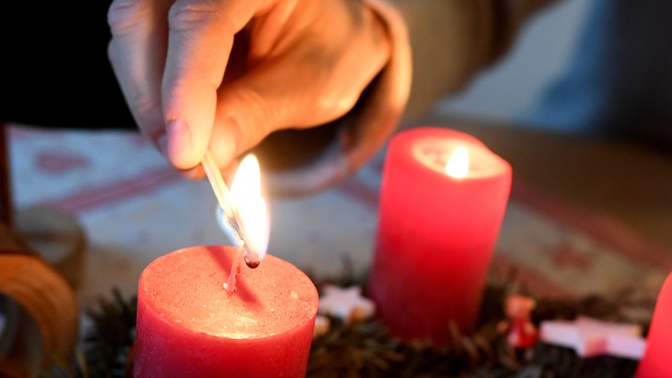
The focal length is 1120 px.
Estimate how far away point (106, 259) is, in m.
0.569
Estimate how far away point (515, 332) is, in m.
0.464
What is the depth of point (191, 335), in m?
0.318
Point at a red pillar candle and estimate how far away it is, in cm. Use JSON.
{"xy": [216, 376], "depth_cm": 32.5}
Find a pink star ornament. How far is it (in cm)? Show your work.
Position in the image: (595, 336)
Opposite edges: (540, 329), (643, 344)
Span in pixels = sqrt((643 - 540)^2 + (344 - 329)^2) = 104 px
True span: about 4.2 cm
Distance from the camera = focal length * true span / span in pixels = 1120 * 4.2 / 104 = 45.2 cm
